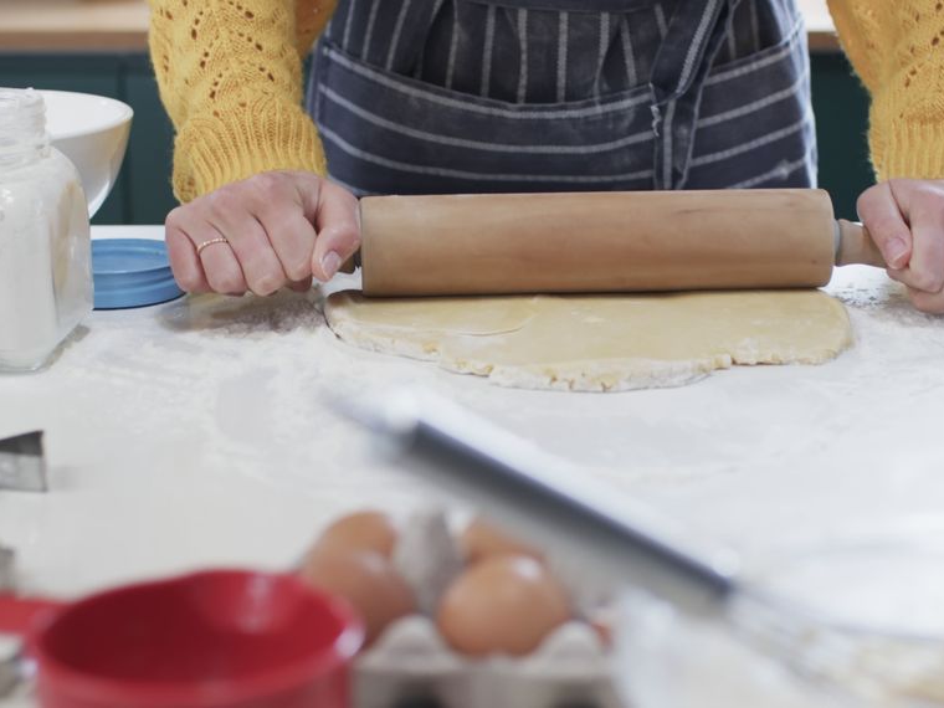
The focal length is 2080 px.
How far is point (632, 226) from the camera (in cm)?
115.4
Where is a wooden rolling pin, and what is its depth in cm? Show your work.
Pixel: (605, 241)
Edges: (364, 246), (867, 237)
Size in the image = sqrt((867 - 364)**2 + (246 - 237)**2) = 503 px
Real size ~ 27.9 cm
Depth = focal length * real size / size in the image = 2080 * 27.9 / 503 = 115.4 cm
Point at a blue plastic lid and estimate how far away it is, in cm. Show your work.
Pixel: (132, 273)
Edges: (91, 266), (179, 286)
Size in the image = sqrt((179 - 91)**2 + (286 - 266)**2) = 90 px
Real size ~ 5.1 cm
Depth = focal length * real size / size in the image = 2080 * 5.1 / 90 = 117.9 cm
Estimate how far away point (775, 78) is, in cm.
135.8
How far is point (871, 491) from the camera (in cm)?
92.6
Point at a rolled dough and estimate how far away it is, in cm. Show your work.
Pixel: (599, 334)
Edges: (333, 331), (848, 334)
Size in the image = sqrt((848 - 333)**2 + (334 - 331)**2) = 515 px
Real size ~ 27.2 cm
Depth = focal length * real size / size in the image = 2080 * 27.2 / 515 = 109.9 cm
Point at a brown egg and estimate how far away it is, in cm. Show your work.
Pixel: (502, 608)
Edges: (436, 624), (565, 591)
Size in the image = sqrt((565 - 436)**2 + (624 - 591)**2) = 133 px
Real size ~ 4.8 cm
Depth = focal length * real size / size in the image = 2080 * 4.8 / 133 = 75.1 cm
